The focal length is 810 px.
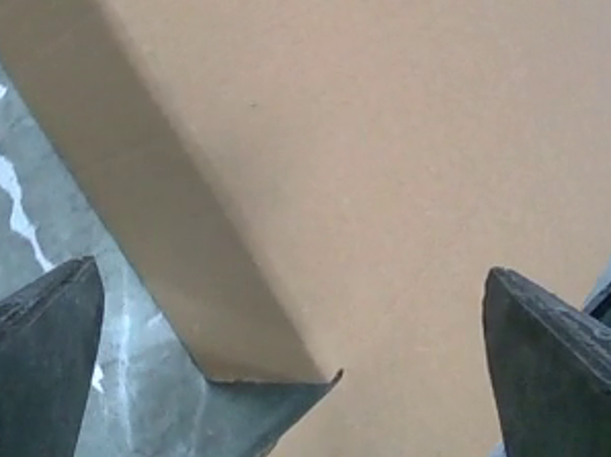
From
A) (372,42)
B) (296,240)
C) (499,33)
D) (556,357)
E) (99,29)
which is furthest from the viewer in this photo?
(499,33)

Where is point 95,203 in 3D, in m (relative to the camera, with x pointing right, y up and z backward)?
(-0.063, 0.008, -0.240)

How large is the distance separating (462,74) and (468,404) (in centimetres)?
10.9

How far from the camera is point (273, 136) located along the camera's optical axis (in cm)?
21.5

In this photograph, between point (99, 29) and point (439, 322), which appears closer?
point (99, 29)

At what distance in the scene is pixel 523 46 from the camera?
0.990 ft

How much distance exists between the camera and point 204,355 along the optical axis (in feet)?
0.829

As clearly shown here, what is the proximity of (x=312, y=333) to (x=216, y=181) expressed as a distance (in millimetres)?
48

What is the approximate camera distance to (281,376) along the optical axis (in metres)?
0.232

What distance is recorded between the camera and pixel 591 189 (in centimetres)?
31.9

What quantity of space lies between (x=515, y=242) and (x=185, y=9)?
0.470ft

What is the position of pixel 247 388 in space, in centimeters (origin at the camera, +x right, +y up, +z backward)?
(-2.0, -5.4, -27.5)

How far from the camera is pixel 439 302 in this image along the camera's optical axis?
249 millimetres

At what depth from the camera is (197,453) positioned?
259 mm

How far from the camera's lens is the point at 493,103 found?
28.3 cm

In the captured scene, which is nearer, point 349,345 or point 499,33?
point 349,345

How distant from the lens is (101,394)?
0.784 feet

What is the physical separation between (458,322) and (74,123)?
130 mm

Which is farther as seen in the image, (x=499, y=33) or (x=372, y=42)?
(x=499, y=33)

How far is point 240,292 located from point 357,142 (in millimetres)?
56

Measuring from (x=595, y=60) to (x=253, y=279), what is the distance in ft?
0.669

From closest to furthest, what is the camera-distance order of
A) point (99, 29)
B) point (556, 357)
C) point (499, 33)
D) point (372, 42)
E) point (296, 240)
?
1. point (556, 357)
2. point (99, 29)
3. point (296, 240)
4. point (372, 42)
5. point (499, 33)

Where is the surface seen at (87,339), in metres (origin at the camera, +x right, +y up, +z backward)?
(-0.038, -0.019, -0.140)
